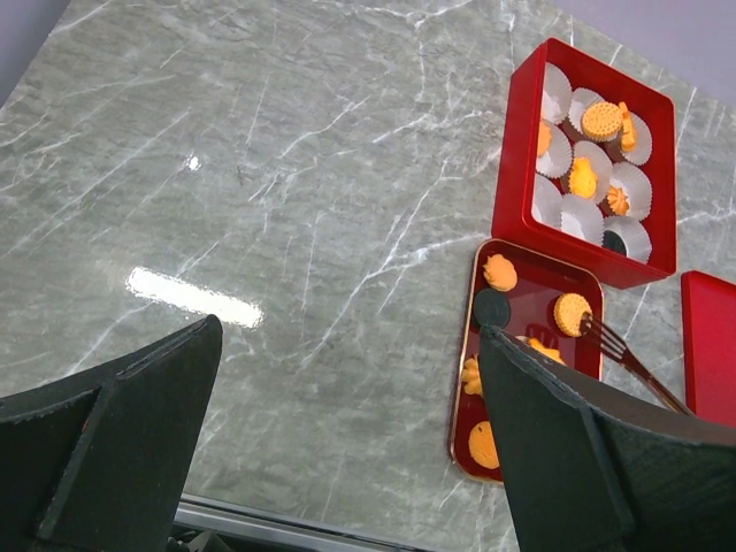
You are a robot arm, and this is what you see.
the surface at (317, 108) camera depth	46.7 centimetres
the surface at (268, 335) or the surface at (20, 407) nearer camera	the surface at (20, 407)
more distant: the surface at (18, 368) or the surface at (596, 361)	the surface at (596, 361)
camera range to the surface at (400, 392)	42.1 centimetres
the surface at (355, 211) z-depth	45.3 centimetres
